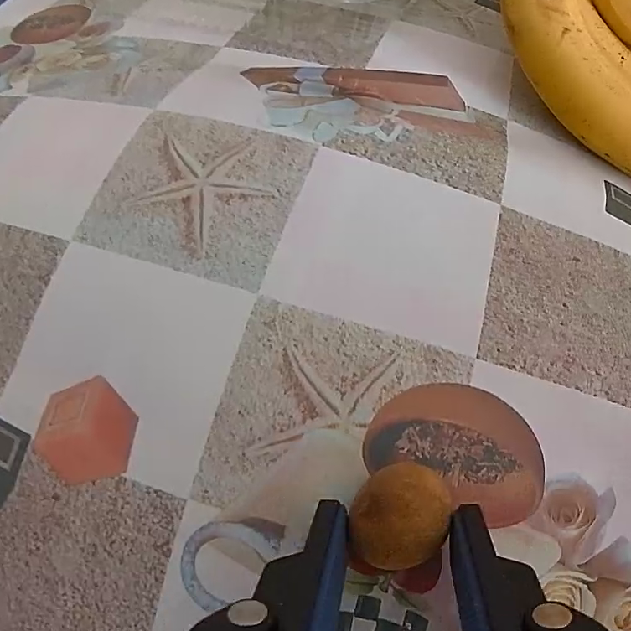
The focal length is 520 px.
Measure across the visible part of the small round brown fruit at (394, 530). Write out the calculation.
Real size ≈ 2.7 cm
Edges: (380, 570), (419, 465)
Apparent size = √((419 - 380)² + (570 - 465)²) = 112 px
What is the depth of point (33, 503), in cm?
11.0
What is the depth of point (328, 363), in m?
0.14
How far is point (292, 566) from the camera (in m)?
0.09
